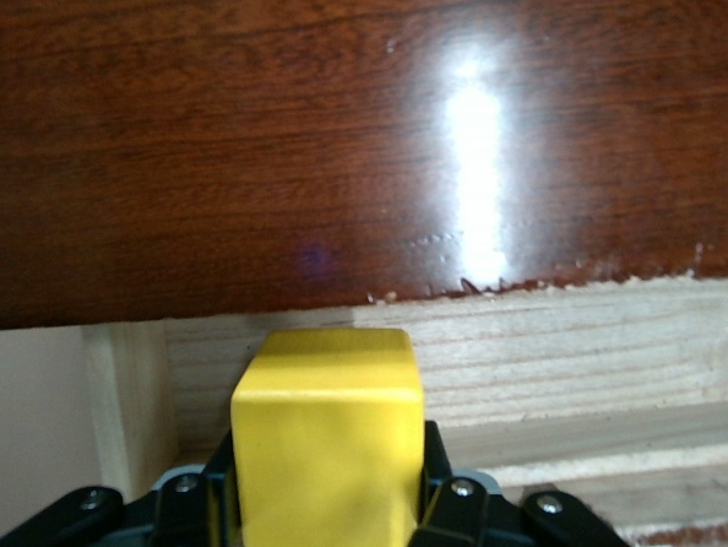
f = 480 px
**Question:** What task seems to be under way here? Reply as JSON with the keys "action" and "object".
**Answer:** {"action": "gripping or moving", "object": "yellow block"}

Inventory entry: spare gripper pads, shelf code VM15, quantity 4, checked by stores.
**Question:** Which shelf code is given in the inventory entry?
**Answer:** VM15

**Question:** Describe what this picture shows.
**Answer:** A gripper with black fingers is around a bright yellow block, in front of pale bare wood and a glossy reddish-brown wooden surface with a chipped edge.

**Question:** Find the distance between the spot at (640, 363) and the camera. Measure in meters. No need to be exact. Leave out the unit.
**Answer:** 0.23

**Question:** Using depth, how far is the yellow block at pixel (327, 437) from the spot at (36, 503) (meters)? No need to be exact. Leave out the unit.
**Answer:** 0.18

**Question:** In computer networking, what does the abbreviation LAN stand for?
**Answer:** Local area network

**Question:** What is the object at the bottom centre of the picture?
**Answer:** It is a yellow block with rounded edges.

